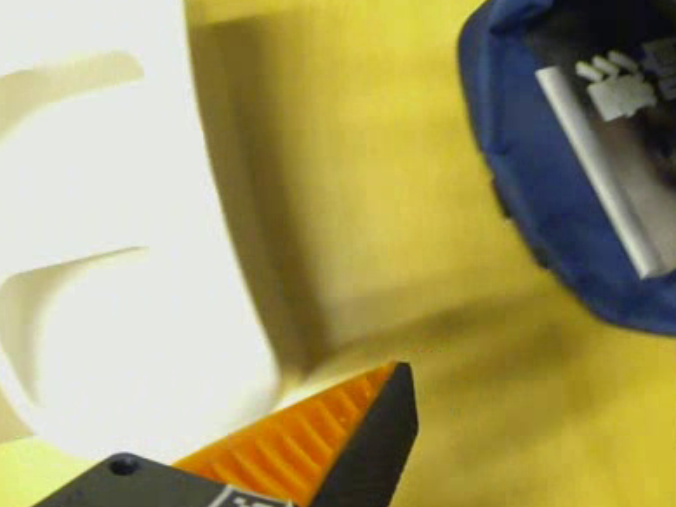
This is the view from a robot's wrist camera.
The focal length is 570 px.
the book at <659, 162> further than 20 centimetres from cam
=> Yes
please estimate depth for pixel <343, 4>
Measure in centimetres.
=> About 34.7 centimetres
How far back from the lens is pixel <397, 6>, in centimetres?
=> About 34.8 centimetres
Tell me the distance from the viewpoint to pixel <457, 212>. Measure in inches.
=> About 13.1 inches
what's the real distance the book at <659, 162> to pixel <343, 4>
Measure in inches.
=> About 9.6 inches
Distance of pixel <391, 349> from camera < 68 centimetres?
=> Yes
